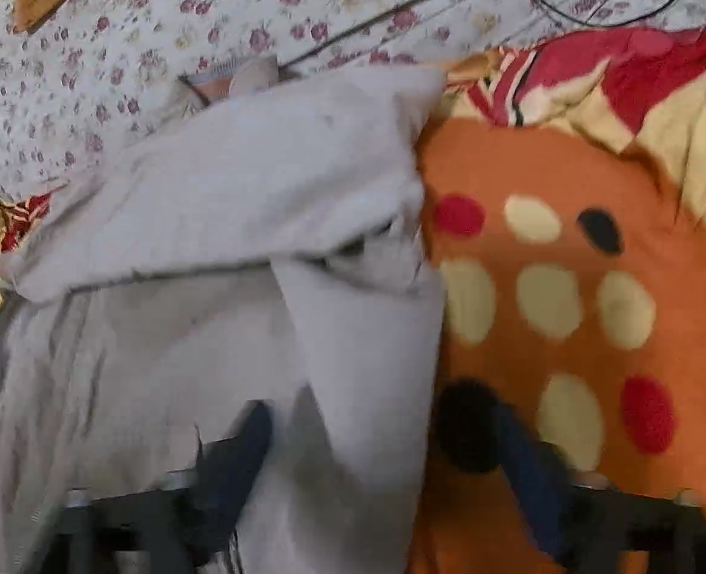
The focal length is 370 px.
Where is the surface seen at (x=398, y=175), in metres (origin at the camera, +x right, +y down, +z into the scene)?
(0.021, -0.052, 0.168)

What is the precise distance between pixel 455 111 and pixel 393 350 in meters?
0.224

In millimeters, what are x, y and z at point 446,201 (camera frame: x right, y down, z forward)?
(50, -47, 195)

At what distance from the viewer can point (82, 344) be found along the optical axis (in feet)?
0.620

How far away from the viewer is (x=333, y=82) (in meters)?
0.236

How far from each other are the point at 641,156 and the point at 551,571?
23.7 cm

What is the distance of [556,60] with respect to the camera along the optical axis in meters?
0.226

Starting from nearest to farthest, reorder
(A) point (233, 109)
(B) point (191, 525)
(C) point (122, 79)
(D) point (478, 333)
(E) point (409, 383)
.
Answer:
(B) point (191, 525) < (E) point (409, 383) < (D) point (478, 333) < (A) point (233, 109) < (C) point (122, 79)

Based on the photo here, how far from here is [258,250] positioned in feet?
0.540

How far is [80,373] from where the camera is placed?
6.99 inches

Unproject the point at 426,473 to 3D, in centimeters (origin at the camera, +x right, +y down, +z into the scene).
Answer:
(2.5, 6.5, 11.7)

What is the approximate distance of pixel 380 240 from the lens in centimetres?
15.5

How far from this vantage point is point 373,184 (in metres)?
0.166

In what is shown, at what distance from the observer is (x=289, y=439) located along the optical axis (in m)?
0.127

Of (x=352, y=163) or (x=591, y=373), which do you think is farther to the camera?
(x=352, y=163)

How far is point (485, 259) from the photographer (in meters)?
0.164

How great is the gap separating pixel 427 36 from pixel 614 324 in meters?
0.328

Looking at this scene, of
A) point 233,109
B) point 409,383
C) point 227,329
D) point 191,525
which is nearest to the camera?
point 191,525

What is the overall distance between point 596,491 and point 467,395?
0.070m

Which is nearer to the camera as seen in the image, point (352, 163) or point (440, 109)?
point (352, 163)

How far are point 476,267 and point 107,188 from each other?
275 millimetres

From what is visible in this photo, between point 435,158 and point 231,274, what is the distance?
14.3 centimetres

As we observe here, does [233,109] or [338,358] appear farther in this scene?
[233,109]
